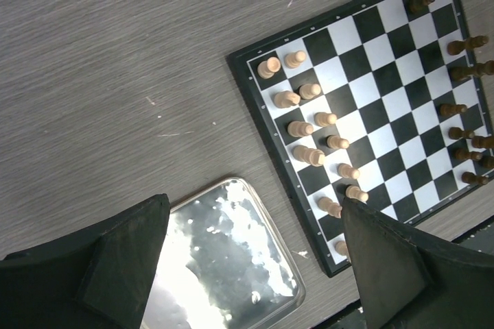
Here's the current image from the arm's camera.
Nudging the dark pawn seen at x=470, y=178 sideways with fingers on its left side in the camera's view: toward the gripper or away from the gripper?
away from the gripper
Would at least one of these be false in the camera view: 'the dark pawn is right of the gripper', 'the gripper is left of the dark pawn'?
no
